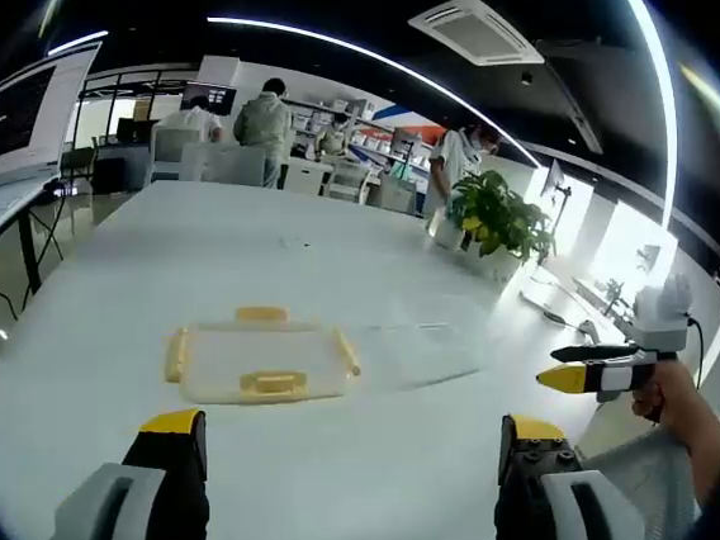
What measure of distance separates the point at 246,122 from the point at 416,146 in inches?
121.16

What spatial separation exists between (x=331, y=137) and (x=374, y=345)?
15.364ft

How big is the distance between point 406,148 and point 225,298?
4.67 meters

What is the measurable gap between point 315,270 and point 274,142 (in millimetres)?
2312

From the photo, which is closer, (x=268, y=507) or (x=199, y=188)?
(x=268, y=507)

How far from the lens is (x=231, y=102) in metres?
2.72

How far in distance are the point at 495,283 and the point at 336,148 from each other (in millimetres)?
4281

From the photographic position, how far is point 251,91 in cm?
392.6

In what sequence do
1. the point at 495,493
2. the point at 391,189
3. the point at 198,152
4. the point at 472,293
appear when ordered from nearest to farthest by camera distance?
1. the point at 495,493
2. the point at 472,293
3. the point at 198,152
4. the point at 391,189

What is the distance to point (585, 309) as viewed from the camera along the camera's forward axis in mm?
1045

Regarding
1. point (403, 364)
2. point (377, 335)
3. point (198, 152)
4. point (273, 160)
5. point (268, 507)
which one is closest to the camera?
point (268, 507)

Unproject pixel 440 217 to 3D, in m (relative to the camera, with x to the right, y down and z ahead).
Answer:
(0.324, -0.216, 1.038)

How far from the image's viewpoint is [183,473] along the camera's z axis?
0.05 m

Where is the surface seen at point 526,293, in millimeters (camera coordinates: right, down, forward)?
(604, 73, 834)

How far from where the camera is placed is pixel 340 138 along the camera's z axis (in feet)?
14.35

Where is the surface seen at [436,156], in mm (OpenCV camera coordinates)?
(509, -766, 1633)

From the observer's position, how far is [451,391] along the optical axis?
298mm

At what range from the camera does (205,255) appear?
1.359ft

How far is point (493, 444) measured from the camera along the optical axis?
0.750 feet

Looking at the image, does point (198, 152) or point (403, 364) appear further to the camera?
point (198, 152)

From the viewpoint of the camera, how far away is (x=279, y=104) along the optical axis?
218.0cm

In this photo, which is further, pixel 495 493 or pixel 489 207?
pixel 489 207

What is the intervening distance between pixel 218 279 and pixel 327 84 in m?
5.69
